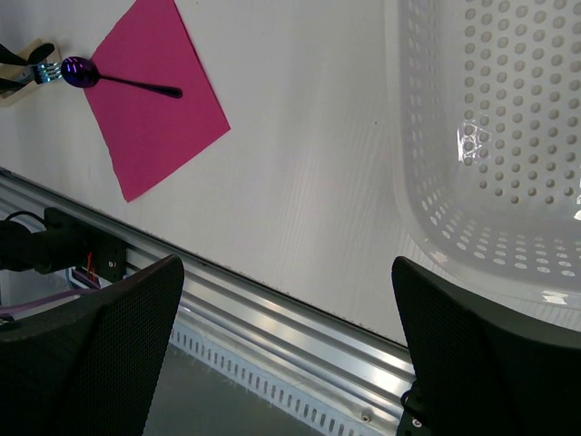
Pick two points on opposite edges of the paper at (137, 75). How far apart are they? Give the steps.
Physical span ≈ 20.1 cm
Edge pixels: (115, 24), (179, 167)
Span in pixels = sqrt((179 - 115)^2 + (167 - 24)^2) = 157 px
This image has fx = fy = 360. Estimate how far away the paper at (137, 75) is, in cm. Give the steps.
Depth = focal length * physical span / span in pixels = 360 * 20.1 / 157 = 46.1 cm
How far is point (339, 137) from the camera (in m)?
0.326
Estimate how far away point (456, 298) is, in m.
0.096
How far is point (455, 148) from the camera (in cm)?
27.7
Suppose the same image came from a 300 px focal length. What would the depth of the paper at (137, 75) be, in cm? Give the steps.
Depth = focal length * physical span / span in pixels = 300 * 20.1 / 157 = 38.4 cm
